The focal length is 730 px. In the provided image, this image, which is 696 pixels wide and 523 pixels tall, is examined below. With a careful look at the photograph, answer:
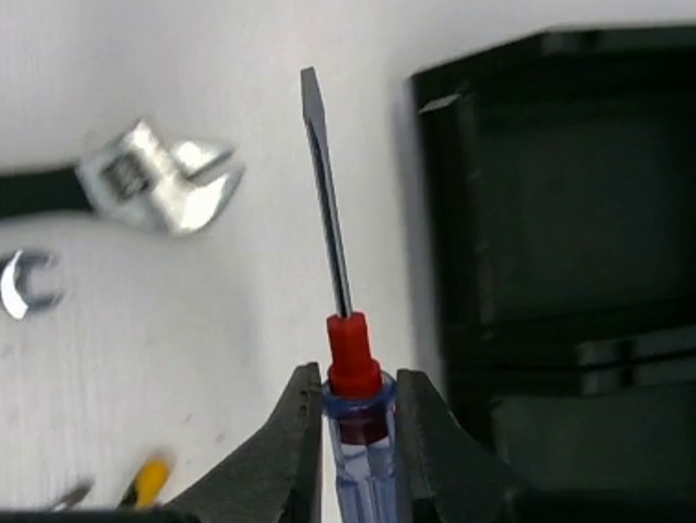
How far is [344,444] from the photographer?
0.469ft

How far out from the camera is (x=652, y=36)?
0.843ft

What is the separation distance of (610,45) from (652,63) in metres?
0.031

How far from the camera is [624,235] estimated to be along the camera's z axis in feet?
1.098

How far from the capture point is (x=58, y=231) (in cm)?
29.7

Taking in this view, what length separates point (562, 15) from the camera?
0.336 metres

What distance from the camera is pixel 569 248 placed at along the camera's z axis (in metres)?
0.330

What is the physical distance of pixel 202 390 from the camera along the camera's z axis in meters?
0.306

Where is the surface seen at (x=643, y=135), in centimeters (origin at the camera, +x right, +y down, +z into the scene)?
(13.9, -5.9, 33.7)

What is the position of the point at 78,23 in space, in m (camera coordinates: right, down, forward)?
(-0.110, -0.097, 0.299)

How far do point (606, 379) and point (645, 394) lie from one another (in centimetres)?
9.8

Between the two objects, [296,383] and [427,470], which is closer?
[427,470]

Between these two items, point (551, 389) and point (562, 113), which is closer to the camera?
point (551, 389)

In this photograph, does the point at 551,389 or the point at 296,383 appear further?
the point at 551,389

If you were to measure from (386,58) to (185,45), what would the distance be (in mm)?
86

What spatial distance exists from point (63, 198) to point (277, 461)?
0.228m

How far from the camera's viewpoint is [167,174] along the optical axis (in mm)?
296

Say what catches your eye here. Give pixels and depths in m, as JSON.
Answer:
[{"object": "blue-handled screwdriver", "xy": [368, 512], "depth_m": 0.151}, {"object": "black tray", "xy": [636, 352], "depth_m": 0.255}]
